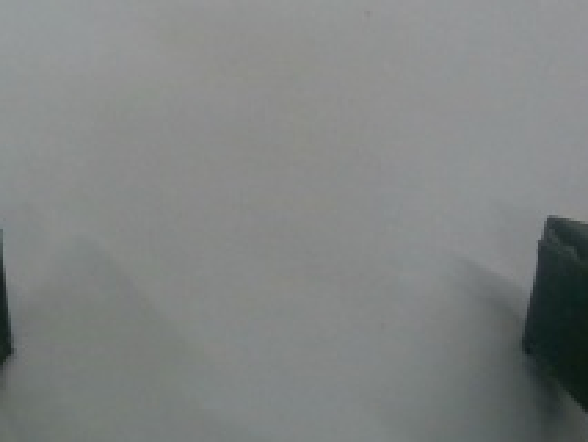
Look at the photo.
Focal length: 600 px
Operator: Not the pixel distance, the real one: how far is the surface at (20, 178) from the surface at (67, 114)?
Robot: 1.8 cm
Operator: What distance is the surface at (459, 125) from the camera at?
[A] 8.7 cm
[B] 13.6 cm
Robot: B
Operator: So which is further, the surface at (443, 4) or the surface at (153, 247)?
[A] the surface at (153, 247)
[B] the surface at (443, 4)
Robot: B
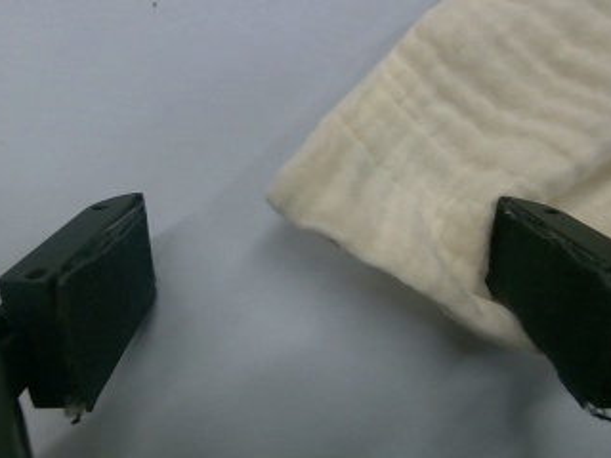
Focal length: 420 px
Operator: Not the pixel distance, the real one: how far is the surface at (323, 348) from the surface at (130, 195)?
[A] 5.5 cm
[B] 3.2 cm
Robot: A
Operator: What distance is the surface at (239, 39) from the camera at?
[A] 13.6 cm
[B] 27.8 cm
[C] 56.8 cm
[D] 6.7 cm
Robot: A
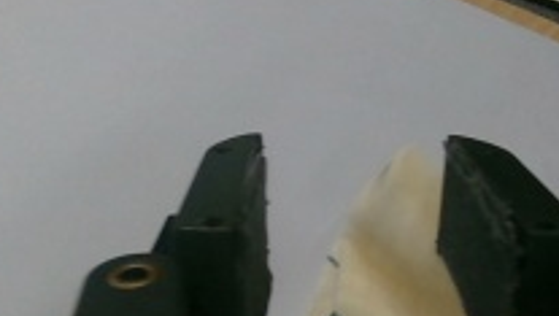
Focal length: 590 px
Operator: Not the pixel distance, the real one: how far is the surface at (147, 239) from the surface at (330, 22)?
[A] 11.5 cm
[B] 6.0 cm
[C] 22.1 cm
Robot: A
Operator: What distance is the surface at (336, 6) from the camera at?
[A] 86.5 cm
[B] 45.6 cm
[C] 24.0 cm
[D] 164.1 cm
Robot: C
